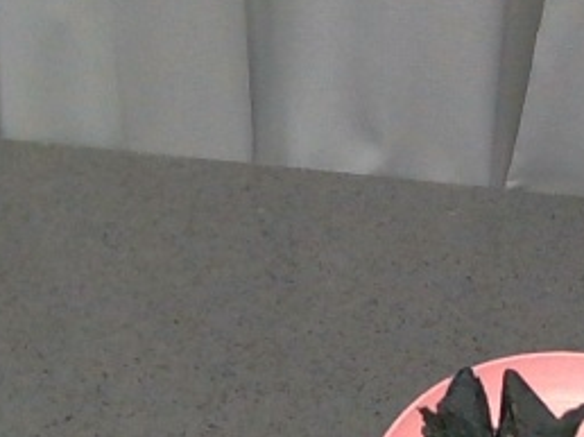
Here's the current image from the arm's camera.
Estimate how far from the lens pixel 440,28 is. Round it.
Looks like 65 cm.

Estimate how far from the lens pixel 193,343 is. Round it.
Looks like 55 cm.

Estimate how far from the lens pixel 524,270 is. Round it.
Looks like 61 cm.

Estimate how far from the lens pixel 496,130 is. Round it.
Looks like 69 cm.

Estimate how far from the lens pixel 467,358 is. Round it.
Looks like 53 cm.

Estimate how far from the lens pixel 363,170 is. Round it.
Looks like 73 cm.

